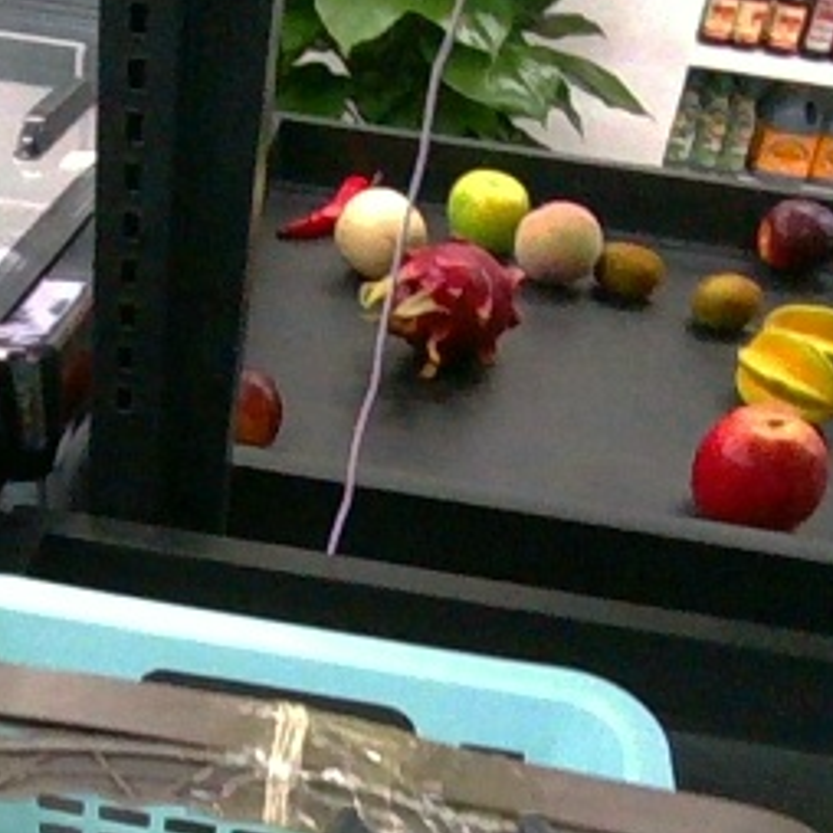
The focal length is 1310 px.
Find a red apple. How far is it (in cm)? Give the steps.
Position in the image: (755, 477)
Opposite edges: (697, 456), (827, 471)
Apparent size = √((827 - 697)² + (471 - 456)²) = 131 px
Real size ≈ 9.3 cm
Distance = focal length · real size / apparent size = 1310 · 9.3 / 131 = 93.0 cm
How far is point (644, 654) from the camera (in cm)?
76.0
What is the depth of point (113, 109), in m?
0.646
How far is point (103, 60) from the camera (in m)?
0.633
